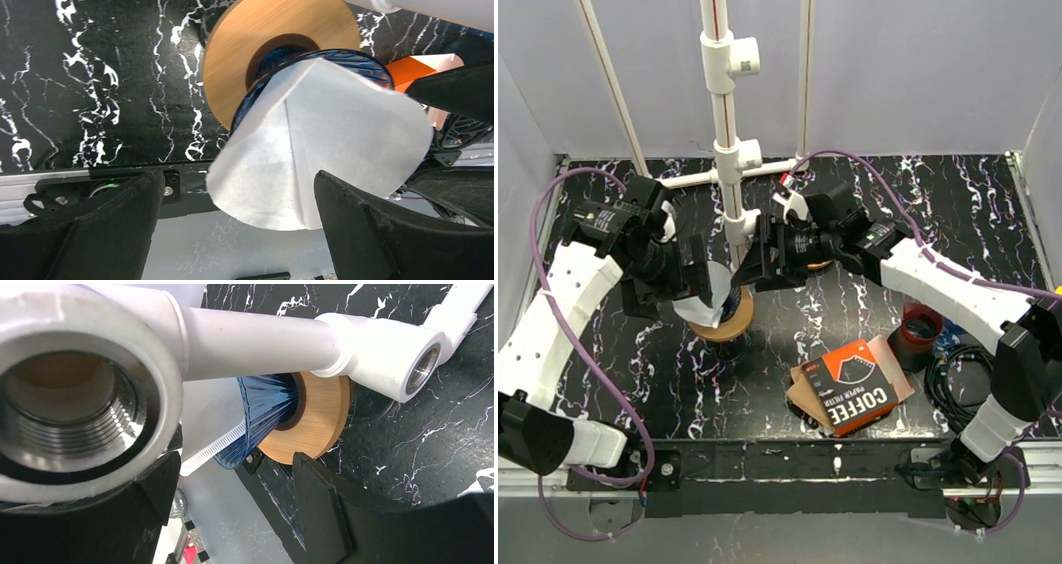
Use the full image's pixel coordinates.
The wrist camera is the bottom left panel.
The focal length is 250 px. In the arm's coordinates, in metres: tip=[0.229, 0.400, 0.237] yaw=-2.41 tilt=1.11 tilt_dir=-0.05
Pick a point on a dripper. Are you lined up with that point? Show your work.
Dripper: at (265, 409)
Where the gripper would land if it went straight down: (316, 439)
Offset right in the image ≈ -0.009 m
Offset up in the image ≈ 0.024 m
Image right, in the arm's axes = (cos(yaw), sin(yaw)) = (cos(-2.41), sin(-2.41)) = (-0.744, -0.668)
Image up, in the arm's axes = (-sin(yaw), cos(yaw)) = (0.668, -0.744)
Move = offset right × image right + offset up × image up = -0.009 × (-0.744, -0.668) + 0.024 × (0.668, -0.744) = (0.023, -0.012) m
Target = tip + move = (0.229, 0.400) + (0.023, -0.012) = (0.252, 0.388) m
Length of the move = √(0.023² + (-0.012)²) = 0.026 m
Lined up (within 0.02 m)? 0.026 ≥ 0.02, so no
